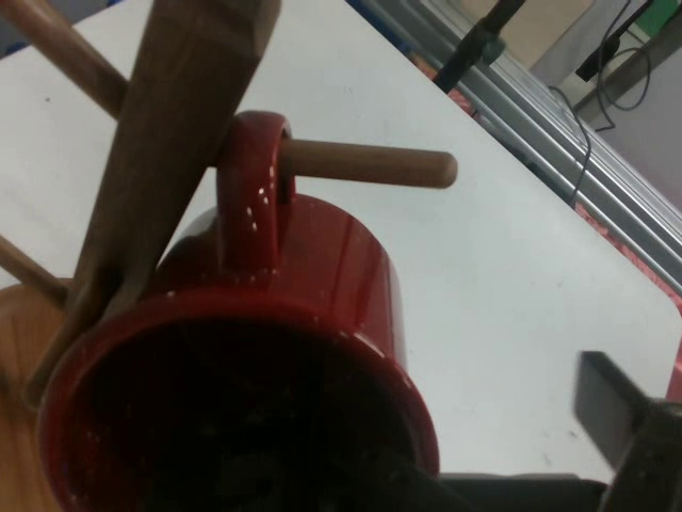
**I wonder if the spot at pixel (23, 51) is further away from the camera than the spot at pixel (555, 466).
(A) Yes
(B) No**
(B)

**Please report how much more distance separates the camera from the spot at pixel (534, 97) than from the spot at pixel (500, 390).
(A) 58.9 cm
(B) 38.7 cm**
(B)

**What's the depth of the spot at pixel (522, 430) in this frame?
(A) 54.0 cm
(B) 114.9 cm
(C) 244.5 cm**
(A)

